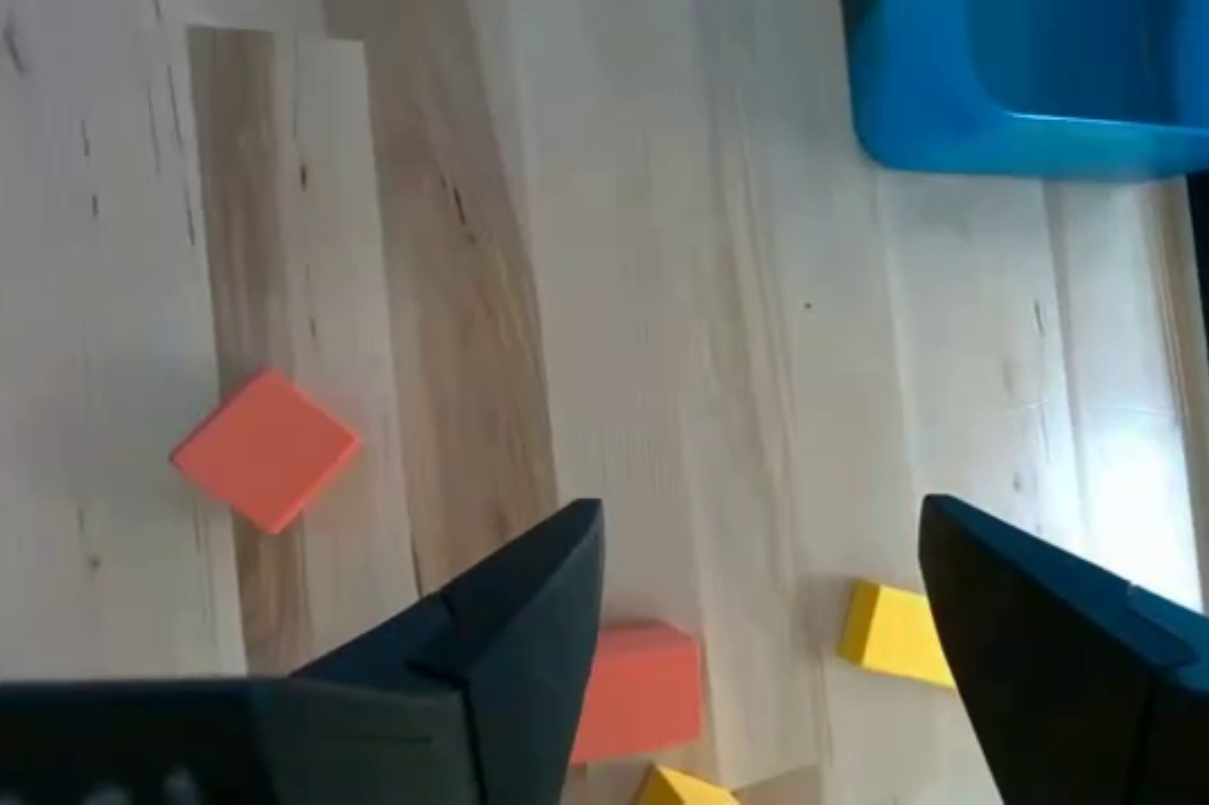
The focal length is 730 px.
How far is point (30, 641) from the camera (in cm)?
17.8
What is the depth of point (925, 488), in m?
0.285
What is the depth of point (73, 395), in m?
0.184
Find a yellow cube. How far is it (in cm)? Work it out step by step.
Location: (892, 646)
Edges: (895, 673), (912, 593)
Apparent span = √((912 − 895)² + (673 − 593)²) = 82 px
Physical span ≈ 2.8 cm
Depth = focal length × physical span / apparent span = 730 × 2.8 / 82 = 24.9 cm
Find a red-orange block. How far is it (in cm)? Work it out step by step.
Location: (269, 447)
Edges: (220, 499), (312, 403)
Apparent span = √((312 − 220)² + (499 − 403)²) = 133 px
Physical span ≈ 3.0 cm
Depth = focal length × physical span / apparent span = 730 × 3.0 / 133 = 16.5 cm
